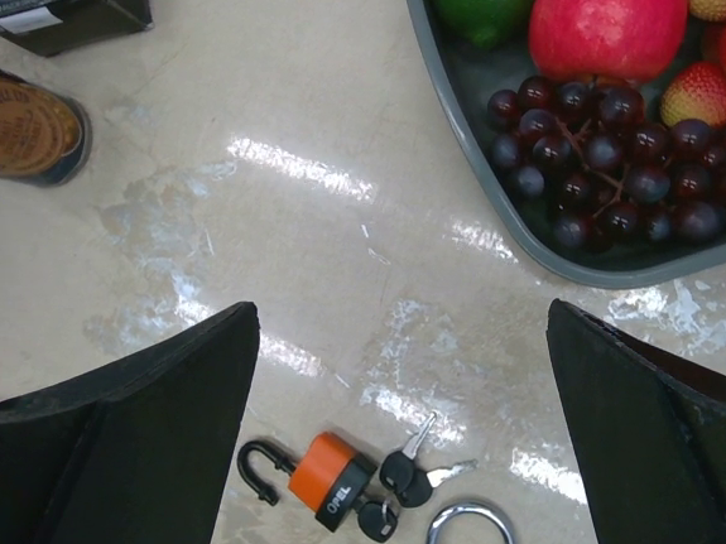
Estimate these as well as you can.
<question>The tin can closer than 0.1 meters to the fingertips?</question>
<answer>No.</answer>
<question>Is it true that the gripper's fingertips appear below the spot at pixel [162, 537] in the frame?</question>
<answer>No.</answer>
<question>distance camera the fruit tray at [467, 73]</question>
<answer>The camera is 0.313 meters from the fruit tray.</answer>
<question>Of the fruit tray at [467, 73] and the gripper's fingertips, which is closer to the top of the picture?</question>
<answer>The fruit tray at [467, 73] is closer to the top edge than the gripper's fingertips.</answer>
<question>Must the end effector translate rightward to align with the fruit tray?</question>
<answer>Yes.</answer>
